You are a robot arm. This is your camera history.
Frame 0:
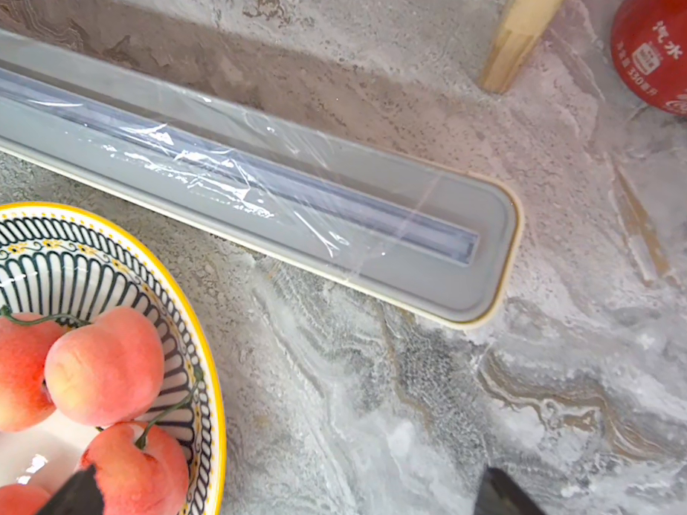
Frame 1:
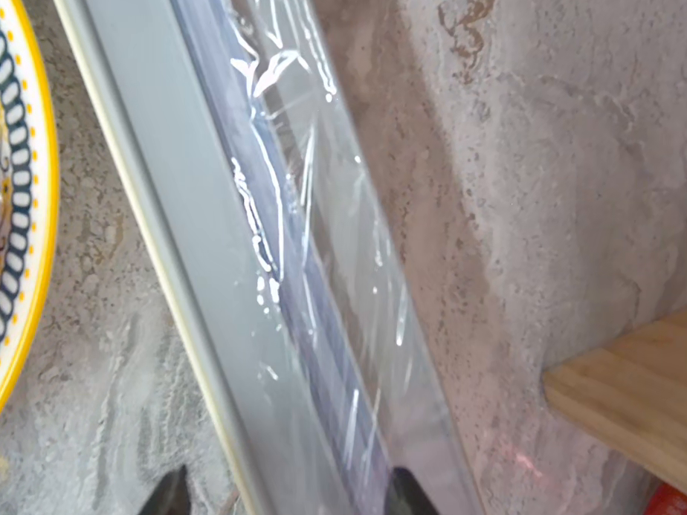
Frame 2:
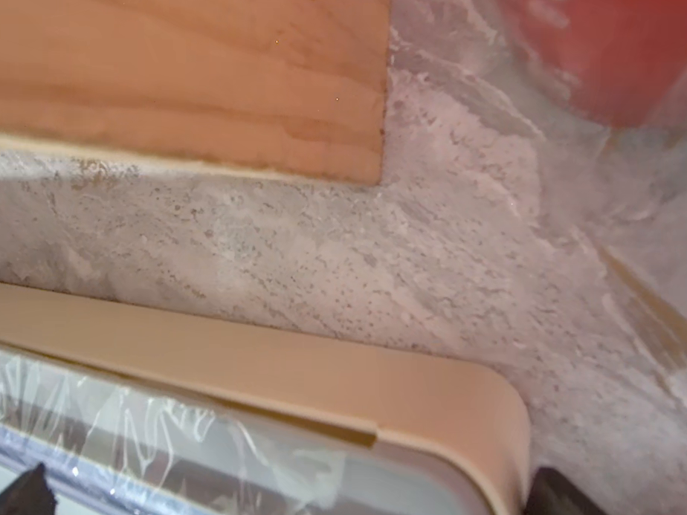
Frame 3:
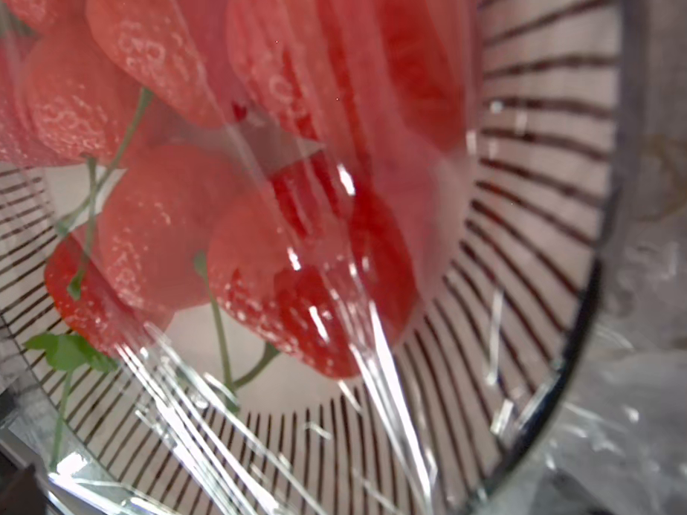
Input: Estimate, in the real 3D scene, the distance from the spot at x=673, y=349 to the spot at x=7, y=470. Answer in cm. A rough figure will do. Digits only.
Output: 39
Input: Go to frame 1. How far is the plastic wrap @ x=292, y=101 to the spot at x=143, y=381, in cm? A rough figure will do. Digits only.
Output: 11
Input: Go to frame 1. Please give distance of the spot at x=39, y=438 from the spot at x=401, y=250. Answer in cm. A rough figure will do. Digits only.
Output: 13
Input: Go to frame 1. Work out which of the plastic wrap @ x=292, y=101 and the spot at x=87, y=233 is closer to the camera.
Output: plastic wrap @ x=292, y=101
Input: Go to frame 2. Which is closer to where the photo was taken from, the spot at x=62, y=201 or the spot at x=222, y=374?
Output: spot at x=222, y=374
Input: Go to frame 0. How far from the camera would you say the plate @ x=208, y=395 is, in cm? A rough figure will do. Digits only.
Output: 22
